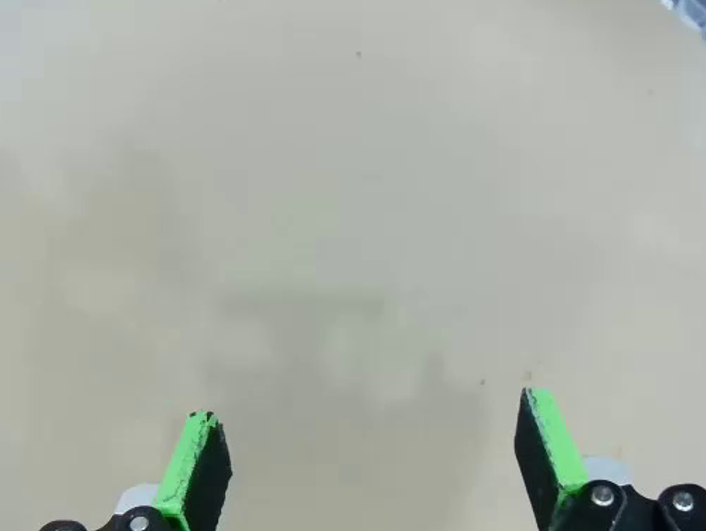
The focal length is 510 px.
### How much distance lies between the surface at (143, 415) and the surface at (589, 220), point to point?
a) 0.540 m
b) 0.261 m
c) 1.118 m
d) 2.314 m
b) 0.261 m

### What is the distance between the camera and the surface at (21, 212)?
a) 0.233 m
b) 0.032 m
c) 0.063 m
d) 0.121 m
a) 0.233 m

### The surface at (133, 470) to the surface at (294, 267), how far?
a) 0.064 m
b) 0.130 m
b) 0.130 m

### The surface at (21, 212) to the surface at (346, 210), how far?
a) 0.352 m
b) 0.174 m
c) 1.441 m
d) 0.712 m
b) 0.174 m

### distance camera the surface at (294, 267)
a) 0.137 m
b) 0.076 m
c) 0.447 m
d) 0.248 m
d) 0.248 m

### Camera-to-surface at (143, 415) range?
a) 0.056 m
b) 0.113 m
c) 0.228 m
c) 0.228 m

